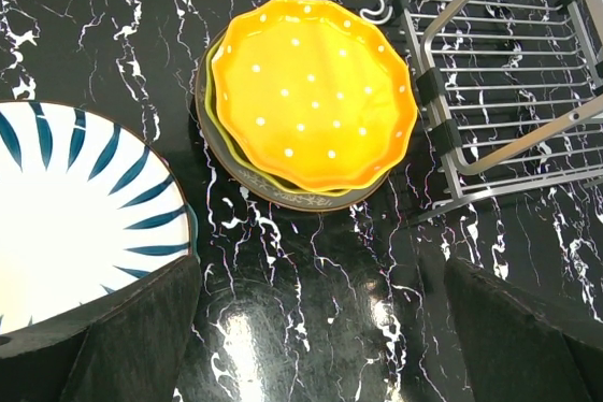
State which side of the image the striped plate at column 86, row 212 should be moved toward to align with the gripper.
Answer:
right
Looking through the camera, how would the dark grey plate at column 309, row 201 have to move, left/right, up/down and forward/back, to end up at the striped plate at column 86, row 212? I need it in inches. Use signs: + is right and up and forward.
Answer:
-6.4, -0.4, -3.0
